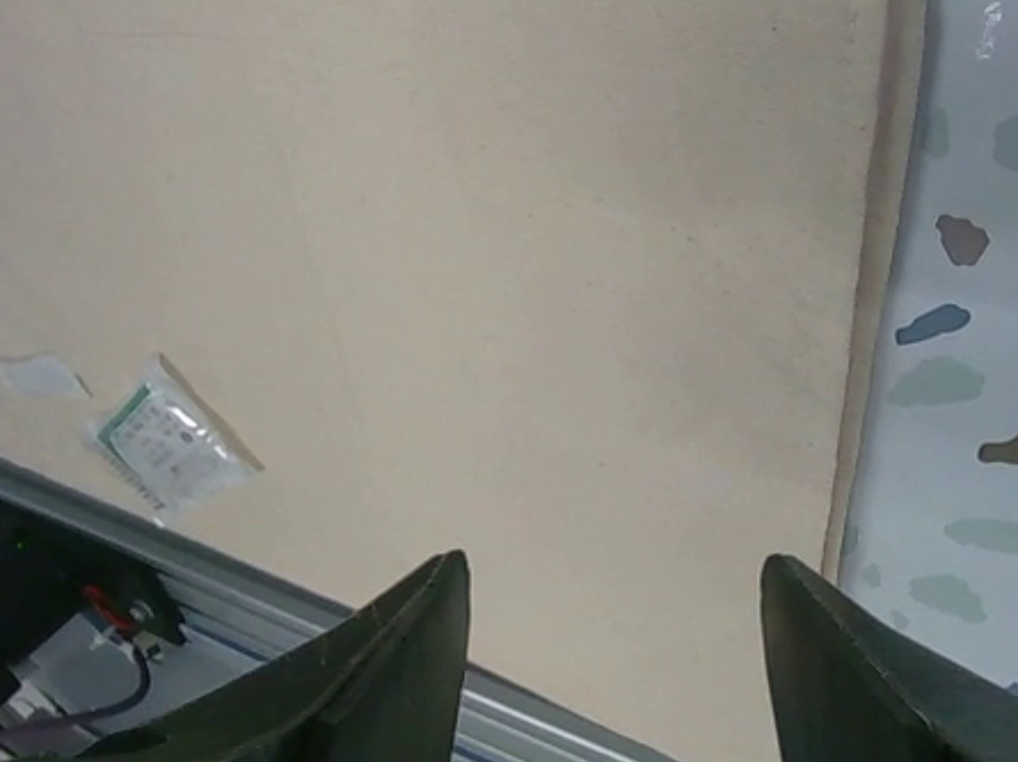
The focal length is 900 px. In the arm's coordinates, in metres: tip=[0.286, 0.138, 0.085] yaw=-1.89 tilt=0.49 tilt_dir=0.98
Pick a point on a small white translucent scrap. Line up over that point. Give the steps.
Small white translucent scrap: at (37, 376)
Where the gripper would land: (767, 349)
Offset right in the image ~ -0.335 m
Offset up in the image ~ -0.128 m
Image right, in the arm's axes = (cos(yaw), sin(yaw)) = (cos(-1.89), sin(-1.89)) = (-0.314, -0.949)
Image up, in the arm's axes = (-sin(yaw), cos(yaw)) = (0.949, -0.314)
Move = offset right * image right + offset up * image up = -0.335 * (-0.314, -0.949) + (-0.128) * (0.949, -0.314) = (-0.016, 0.358) m
Target = tip + move = (0.286, 0.138) + (-0.016, 0.358) = (0.270, 0.496) m
Distance to move = sqrt((-0.016)**2 + 0.358**2) = 0.358 m
Already lined up (within 0.02 m)? 0.358 >= 0.02, so no
